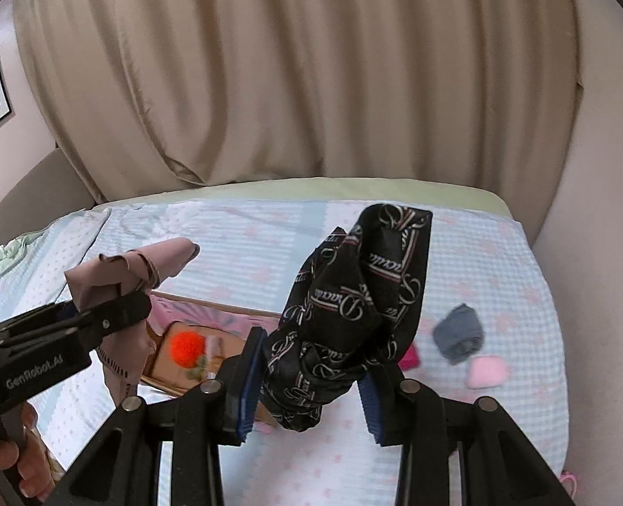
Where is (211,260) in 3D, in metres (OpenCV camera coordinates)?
(-0.246, 0.016, 0.628)

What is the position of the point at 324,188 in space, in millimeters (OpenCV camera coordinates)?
(38, -187, 768)

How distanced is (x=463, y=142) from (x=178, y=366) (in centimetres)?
91.9

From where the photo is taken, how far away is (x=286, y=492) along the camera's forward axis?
0.275 metres

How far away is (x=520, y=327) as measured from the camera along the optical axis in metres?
0.377

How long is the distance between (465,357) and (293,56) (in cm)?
81.8

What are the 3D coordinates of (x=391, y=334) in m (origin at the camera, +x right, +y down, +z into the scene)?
(0.025, 0.025, 0.079)

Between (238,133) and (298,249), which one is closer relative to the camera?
(298,249)

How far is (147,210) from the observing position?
2.878ft

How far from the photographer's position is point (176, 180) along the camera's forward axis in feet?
3.040

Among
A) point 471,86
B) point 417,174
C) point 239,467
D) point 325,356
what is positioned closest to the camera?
point 325,356

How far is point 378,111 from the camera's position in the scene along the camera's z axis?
2.177ft

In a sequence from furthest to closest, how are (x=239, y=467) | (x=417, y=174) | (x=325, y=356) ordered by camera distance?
(x=417, y=174) → (x=239, y=467) → (x=325, y=356)

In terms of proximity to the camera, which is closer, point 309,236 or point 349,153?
point 309,236

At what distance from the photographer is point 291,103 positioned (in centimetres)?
69.5

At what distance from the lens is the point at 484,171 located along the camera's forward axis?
0.701 meters

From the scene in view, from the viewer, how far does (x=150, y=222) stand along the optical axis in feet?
2.663

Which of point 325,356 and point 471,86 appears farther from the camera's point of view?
point 471,86

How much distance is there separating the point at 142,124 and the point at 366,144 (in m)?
0.761

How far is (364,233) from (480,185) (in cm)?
87.4

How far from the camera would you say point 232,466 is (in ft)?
1.015

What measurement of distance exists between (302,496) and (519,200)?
35.56 inches

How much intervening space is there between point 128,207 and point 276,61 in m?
0.829
